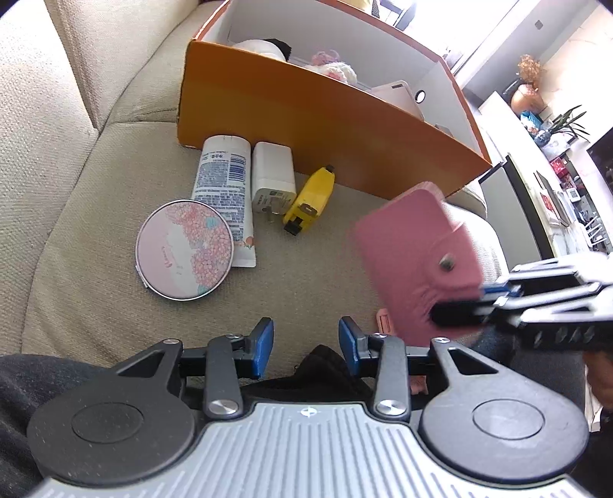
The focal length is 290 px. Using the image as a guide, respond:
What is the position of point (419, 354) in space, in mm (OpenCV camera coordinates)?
(41, 35, 94)

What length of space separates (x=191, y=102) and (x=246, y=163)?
0.069 metres

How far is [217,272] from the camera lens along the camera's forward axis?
0.600ft

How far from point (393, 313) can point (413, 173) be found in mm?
144

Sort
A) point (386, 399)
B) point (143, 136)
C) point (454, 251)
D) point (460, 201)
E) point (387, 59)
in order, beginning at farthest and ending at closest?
point (460, 201) > point (387, 59) > point (143, 136) > point (454, 251) > point (386, 399)

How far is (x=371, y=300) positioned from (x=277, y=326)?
82 mm

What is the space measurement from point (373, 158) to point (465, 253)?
0.126m

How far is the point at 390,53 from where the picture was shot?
0.294 meters

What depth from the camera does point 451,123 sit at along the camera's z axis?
295 mm

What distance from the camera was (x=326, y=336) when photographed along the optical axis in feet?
0.652

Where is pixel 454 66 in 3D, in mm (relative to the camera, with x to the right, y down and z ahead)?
(1492, -1941, 2078)

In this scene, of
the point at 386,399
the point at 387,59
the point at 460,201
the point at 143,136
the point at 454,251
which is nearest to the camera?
the point at 386,399

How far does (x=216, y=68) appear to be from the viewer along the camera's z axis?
15.3 cm

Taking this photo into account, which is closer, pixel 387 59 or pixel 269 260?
pixel 269 260

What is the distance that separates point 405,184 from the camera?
0.273 meters

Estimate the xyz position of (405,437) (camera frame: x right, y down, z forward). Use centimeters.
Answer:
(2.2, 4.0, 5.1)

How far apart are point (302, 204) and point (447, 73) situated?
31.7cm

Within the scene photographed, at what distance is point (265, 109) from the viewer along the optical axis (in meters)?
0.195

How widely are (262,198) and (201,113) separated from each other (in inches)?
3.44

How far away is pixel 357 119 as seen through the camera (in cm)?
20.0

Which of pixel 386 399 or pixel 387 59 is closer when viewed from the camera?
pixel 386 399

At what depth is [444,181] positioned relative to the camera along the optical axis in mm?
264

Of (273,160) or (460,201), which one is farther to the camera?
(460,201)
